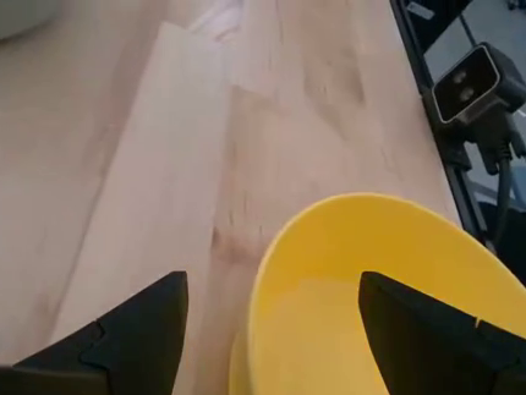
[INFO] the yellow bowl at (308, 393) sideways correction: right 1.5 cm
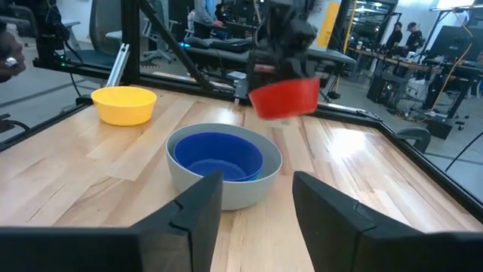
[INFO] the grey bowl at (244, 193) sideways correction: left 0.5 cm
